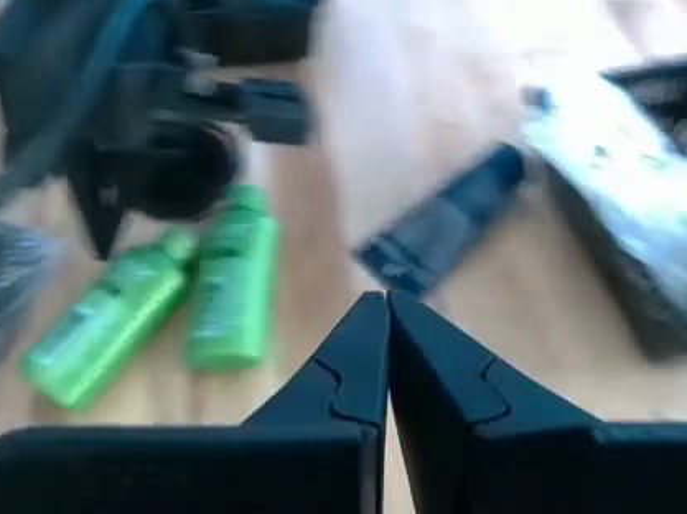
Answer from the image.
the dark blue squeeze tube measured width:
3.5 cm.
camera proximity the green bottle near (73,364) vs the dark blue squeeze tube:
The green bottle.
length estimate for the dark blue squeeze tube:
9.9 cm.
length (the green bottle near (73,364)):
9.5 cm.
